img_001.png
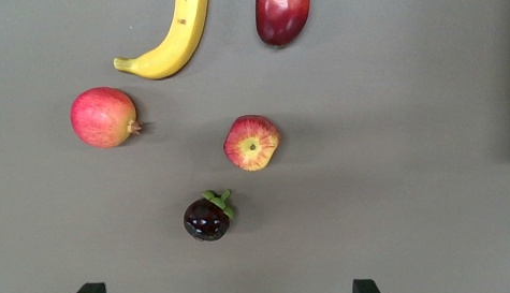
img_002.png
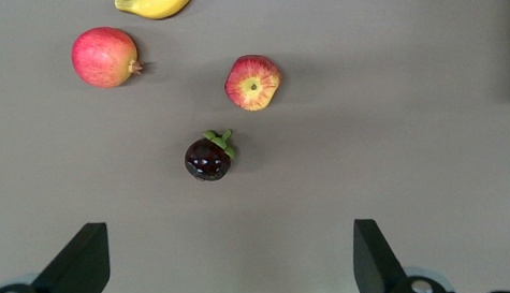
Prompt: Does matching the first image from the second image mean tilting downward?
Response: no

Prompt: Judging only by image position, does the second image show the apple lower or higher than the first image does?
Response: higher

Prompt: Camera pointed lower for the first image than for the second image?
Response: no

